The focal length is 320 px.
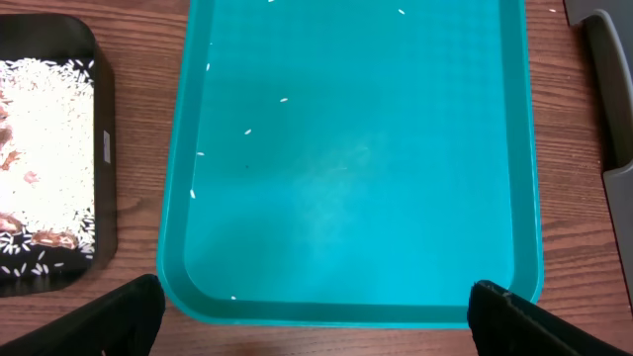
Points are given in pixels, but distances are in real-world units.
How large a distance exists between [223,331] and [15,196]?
0.179 metres

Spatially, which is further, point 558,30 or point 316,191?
point 558,30

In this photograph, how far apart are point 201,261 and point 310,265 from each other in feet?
0.271

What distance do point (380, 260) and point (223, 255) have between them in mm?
123

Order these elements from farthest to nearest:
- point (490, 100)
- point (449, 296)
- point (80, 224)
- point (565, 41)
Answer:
1. point (565, 41)
2. point (490, 100)
3. point (449, 296)
4. point (80, 224)

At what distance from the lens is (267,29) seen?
280mm

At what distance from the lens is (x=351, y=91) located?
27.9 centimetres

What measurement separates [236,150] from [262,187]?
0.036 meters

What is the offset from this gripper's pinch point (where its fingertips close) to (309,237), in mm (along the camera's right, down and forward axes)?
(-6, 13, 159)

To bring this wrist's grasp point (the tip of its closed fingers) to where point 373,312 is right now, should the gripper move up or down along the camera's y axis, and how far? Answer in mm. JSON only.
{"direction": "down", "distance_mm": 68}

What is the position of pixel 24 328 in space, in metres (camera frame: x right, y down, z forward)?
(-0.205, 0.105, 0.223)

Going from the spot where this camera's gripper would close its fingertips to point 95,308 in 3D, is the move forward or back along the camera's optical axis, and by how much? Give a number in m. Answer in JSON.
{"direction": "back", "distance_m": 0.025}

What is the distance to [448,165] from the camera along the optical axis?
0.279m

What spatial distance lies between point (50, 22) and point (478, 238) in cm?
36.9

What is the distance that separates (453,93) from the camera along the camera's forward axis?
0.292m

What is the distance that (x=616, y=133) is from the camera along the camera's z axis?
0.299m

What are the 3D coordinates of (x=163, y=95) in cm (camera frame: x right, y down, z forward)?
(-12.6, -6.9, 26.2)

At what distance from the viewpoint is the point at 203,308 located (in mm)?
226

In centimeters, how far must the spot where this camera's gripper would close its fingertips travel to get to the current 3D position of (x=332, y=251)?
16.2

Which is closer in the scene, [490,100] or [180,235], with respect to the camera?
[180,235]

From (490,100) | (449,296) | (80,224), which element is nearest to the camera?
(80,224)

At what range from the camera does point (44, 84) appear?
0.801ft

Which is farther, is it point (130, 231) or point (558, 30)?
point (558, 30)

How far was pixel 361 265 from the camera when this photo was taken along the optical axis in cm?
25.6

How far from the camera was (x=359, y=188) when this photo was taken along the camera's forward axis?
0.266 meters

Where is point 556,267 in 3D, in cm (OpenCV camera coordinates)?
(21.0, 7.8, 28.0)

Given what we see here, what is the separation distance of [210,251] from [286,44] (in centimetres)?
18.5
